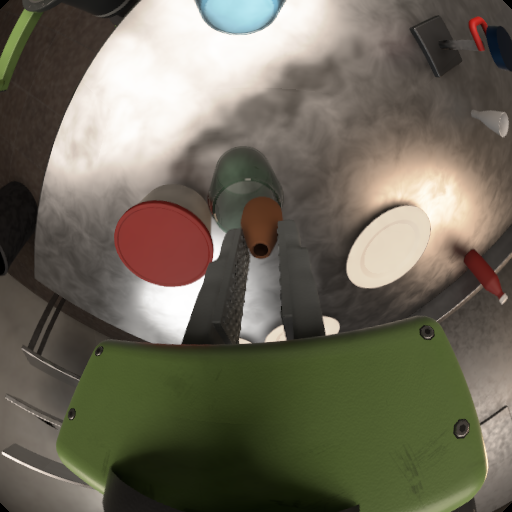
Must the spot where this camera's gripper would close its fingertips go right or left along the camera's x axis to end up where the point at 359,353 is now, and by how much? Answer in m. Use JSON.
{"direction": "right", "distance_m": 0.017}

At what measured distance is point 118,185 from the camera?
11.23 inches

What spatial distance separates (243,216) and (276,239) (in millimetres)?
28

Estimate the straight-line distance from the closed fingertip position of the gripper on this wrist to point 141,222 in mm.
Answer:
178

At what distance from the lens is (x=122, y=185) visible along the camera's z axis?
11.29 inches

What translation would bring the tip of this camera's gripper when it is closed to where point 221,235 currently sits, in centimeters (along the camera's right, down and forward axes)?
(-6.6, -1.7, 22.5)

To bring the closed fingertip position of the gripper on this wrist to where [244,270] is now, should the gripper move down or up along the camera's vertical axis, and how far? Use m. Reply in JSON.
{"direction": "down", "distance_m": 0.027}

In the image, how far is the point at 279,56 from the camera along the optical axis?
0.19 metres

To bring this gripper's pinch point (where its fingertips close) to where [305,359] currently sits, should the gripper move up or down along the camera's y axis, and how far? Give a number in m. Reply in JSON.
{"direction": "down", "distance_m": 0.041}

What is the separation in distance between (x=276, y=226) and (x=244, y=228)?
1.9 cm

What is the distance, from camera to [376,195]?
1.111 feet

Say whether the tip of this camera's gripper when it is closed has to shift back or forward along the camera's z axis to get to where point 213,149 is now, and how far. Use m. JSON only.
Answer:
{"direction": "forward", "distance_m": 0.128}

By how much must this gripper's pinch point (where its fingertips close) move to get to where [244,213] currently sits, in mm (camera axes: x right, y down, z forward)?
(-13, -8, -11)

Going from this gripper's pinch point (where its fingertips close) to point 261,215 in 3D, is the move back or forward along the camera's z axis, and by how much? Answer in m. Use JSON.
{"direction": "back", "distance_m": 0.022}

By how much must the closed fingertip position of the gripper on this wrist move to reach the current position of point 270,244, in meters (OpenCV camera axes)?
(0.002, 0.013, -0.032)

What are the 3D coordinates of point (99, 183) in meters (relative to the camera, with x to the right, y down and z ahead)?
(-0.261, -0.121, 0.276)

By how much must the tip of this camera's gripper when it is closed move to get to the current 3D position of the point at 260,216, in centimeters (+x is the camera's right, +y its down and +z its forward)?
(-0.3, -0.4, -2.2)

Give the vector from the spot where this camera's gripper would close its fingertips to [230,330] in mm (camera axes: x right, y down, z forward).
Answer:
(-15, 48, -65)

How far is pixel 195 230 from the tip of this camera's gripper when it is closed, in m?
0.14

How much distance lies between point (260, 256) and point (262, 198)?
1.75 inches
